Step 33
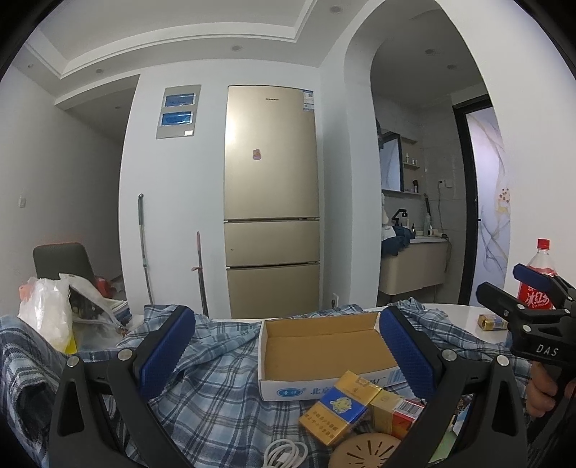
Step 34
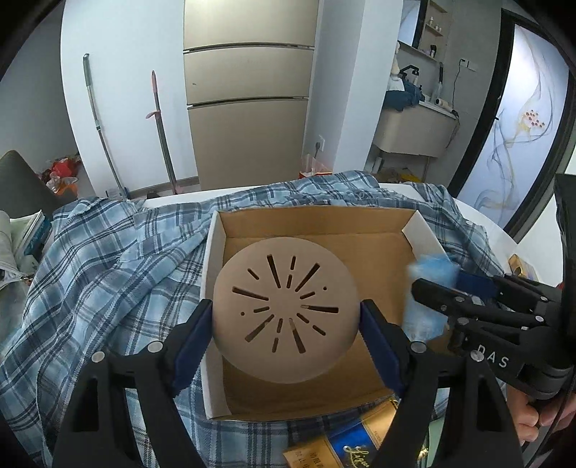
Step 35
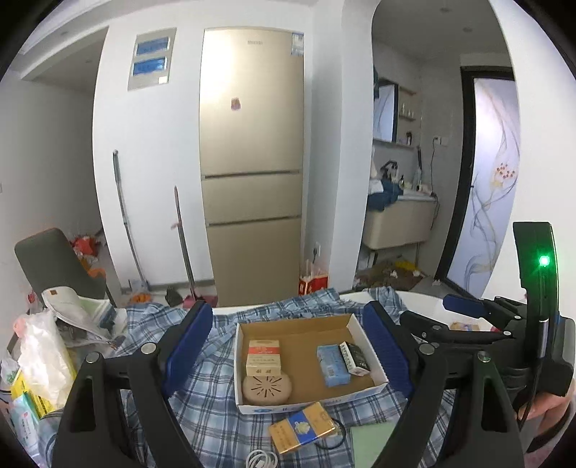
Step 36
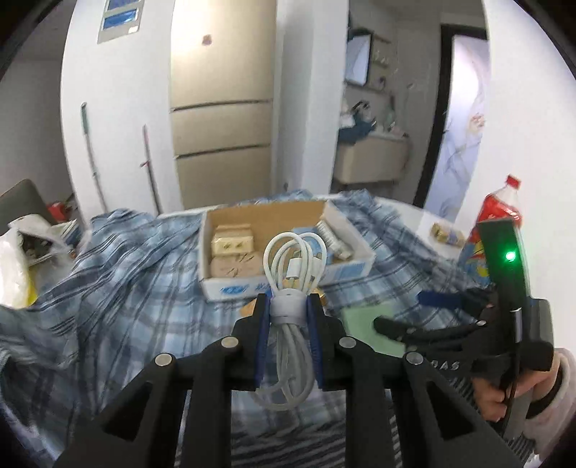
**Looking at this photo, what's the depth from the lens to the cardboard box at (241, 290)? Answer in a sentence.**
The camera sees the cardboard box at (241, 290) at a depth of 10.6 in.

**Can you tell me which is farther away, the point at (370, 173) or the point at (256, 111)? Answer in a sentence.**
Given the point at (370, 173) and the point at (256, 111), the farther one from the lens is the point at (370, 173).

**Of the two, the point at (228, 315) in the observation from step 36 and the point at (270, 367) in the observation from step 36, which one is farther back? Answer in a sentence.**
When the point at (228, 315) in the observation from step 36 and the point at (270, 367) in the observation from step 36 are compared by camera distance, the farther is the point at (228, 315) in the observation from step 36.

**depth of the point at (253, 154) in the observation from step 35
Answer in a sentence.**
Measured from the camera, the point at (253, 154) in the observation from step 35 is 40.1 in away.

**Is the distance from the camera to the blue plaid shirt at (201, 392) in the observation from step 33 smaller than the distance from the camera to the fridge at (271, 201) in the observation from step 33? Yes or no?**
Yes.

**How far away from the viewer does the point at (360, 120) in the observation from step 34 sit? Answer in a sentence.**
The photo places the point at (360, 120) in the observation from step 34 at a depth of 41.8 in.

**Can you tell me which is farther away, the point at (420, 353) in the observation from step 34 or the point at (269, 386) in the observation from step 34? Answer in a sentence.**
Of the point at (420, 353) in the observation from step 34 and the point at (269, 386) in the observation from step 34, the one farther from the camera is the point at (269, 386) in the observation from step 34.

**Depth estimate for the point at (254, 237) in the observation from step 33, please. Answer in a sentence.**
Along the camera's viewing axis, the point at (254, 237) in the observation from step 33 is 46.0 in out.

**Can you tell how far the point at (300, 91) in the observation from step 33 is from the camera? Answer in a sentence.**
Along the camera's viewing axis, the point at (300, 91) in the observation from step 33 is 44.6 in out.

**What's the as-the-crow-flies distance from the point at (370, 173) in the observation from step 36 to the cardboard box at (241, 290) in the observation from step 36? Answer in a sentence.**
The cardboard box at (241, 290) in the observation from step 36 lies at a distance from the point at (370, 173) in the observation from step 36 of about 65.2 in.

